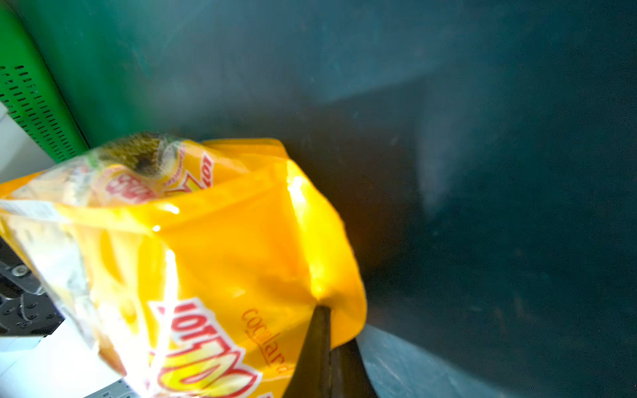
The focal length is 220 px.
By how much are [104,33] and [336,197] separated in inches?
5.92

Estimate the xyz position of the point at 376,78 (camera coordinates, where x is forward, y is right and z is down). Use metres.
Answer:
(0.047, 0.012, -0.023)

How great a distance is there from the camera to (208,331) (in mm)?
66

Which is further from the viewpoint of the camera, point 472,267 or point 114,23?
point 114,23

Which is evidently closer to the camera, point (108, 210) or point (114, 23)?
point (108, 210)

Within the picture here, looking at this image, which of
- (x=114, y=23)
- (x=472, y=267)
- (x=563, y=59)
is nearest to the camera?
(x=563, y=59)

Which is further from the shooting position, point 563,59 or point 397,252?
point 397,252

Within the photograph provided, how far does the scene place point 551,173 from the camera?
37 mm

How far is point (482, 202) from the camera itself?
4.5 centimetres

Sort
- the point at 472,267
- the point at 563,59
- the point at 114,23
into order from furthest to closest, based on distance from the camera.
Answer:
the point at 114,23 > the point at 472,267 > the point at 563,59

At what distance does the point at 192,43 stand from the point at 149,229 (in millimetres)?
61

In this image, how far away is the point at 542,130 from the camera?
35 millimetres

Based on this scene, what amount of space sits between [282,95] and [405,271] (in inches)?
2.35

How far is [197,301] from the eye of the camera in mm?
63

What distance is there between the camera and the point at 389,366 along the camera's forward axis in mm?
96

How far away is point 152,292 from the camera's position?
62 millimetres

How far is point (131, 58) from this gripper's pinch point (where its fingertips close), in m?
0.148

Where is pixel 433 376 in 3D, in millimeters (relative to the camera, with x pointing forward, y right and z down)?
(81, 41, 61)

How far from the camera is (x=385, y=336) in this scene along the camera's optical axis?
87 mm

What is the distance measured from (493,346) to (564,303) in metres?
0.023

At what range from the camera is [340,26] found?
4.7 cm

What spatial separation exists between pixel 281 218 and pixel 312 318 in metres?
0.032

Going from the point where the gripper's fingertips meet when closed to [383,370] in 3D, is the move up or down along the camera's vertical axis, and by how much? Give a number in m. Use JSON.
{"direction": "down", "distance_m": 0.024}

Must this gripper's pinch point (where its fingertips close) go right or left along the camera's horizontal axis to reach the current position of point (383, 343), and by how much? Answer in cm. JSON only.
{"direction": "right", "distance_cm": 2.5}

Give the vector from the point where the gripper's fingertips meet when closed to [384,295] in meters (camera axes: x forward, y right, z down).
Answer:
(-0.019, 0.021, -0.019)

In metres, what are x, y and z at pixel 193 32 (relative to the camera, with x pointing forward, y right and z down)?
(0.074, -0.042, -0.051)

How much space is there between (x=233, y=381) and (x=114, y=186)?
6.9 centimetres
